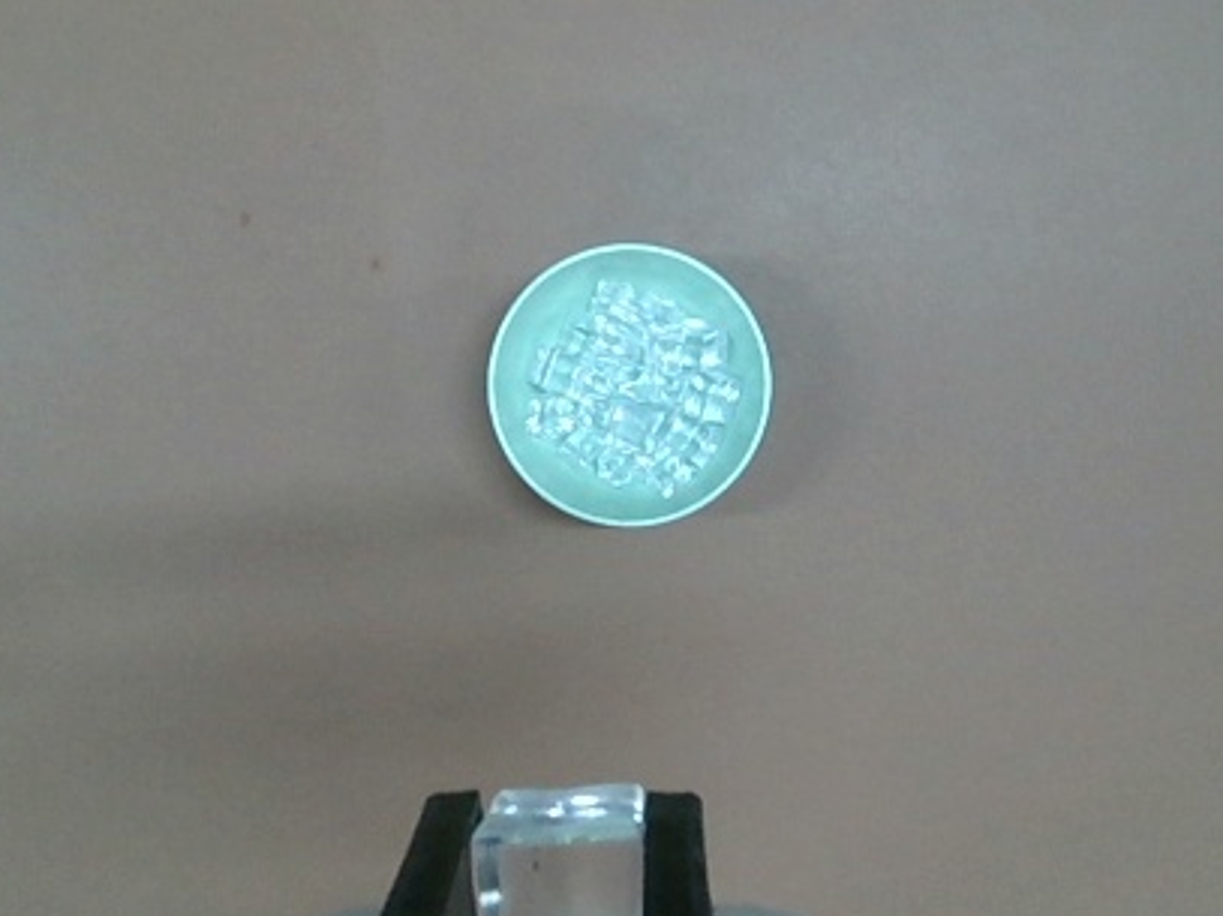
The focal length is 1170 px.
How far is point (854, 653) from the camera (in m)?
0.62
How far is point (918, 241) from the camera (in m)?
0.59
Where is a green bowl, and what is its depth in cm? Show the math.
Location: (554, 301)
Edges: (629, 244), (629, 527)
Size in pixels = 527 - 244 = 283 px
True size: about 13.7 cm
Depth = focal length * true size / size in pixels = 1170 * 13.7 / 283 = 56.6 cm
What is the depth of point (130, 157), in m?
0.59
